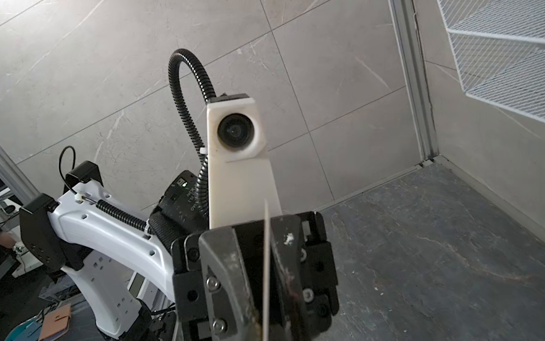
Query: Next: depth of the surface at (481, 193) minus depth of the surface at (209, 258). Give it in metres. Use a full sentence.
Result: In this image, the surface at (481, 193) is behind the surface at (209, 258) by roughly 0.482m.
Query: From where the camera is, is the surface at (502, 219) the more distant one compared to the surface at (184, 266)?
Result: yes
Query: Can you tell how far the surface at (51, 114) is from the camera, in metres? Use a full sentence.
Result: The estimated depth of the surface at (51, 114) from the camera is 0.709m.
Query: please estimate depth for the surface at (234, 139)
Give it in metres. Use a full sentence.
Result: The distance between the lens and the surface at (234, 139) is 0.177m.
